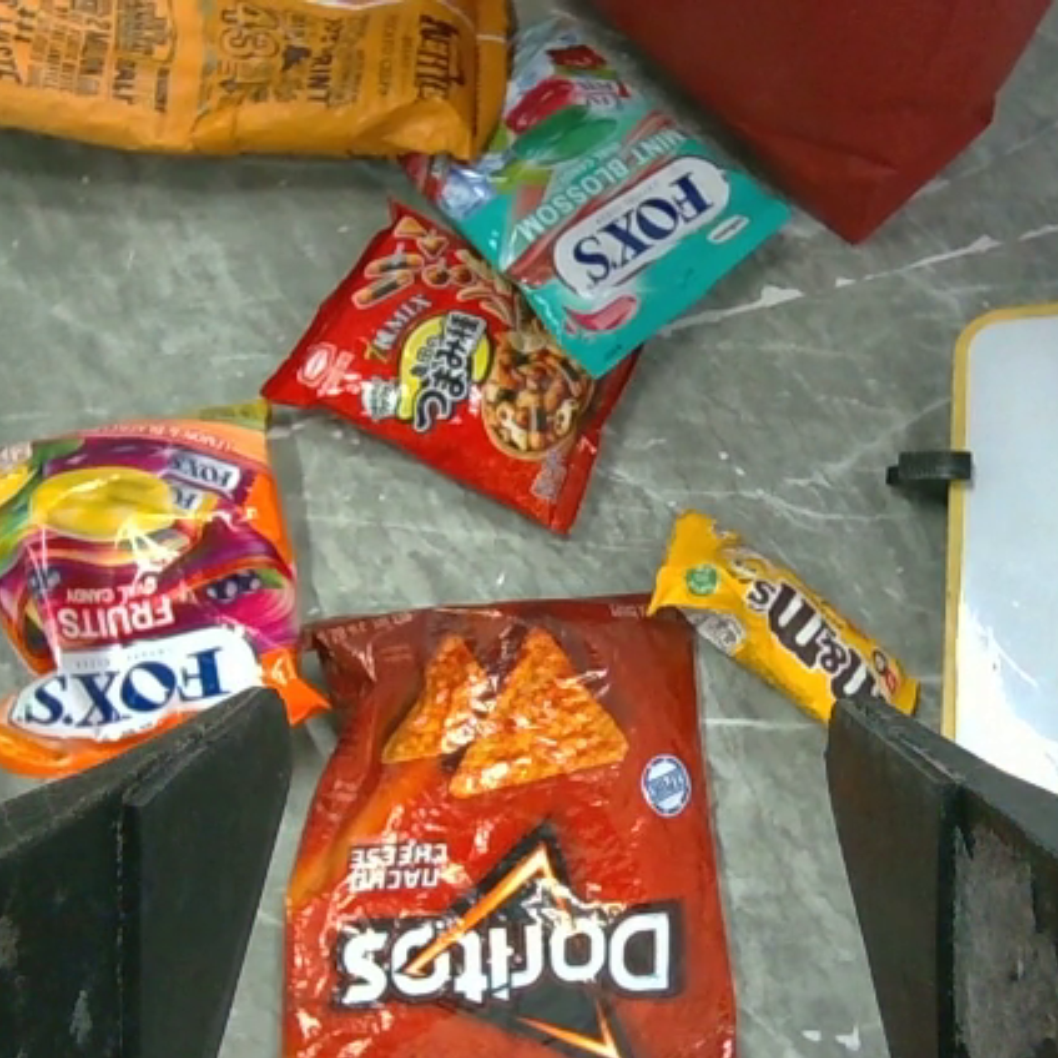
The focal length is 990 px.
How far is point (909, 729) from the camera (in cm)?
12.6
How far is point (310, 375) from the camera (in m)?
0.419
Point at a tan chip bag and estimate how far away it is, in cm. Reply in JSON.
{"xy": [168, 76], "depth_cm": 43.2}
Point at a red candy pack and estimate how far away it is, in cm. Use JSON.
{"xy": [422, 350], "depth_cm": 41.9}
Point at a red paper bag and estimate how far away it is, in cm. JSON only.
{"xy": [857, 98], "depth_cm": 41.5}
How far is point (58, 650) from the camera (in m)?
0.351
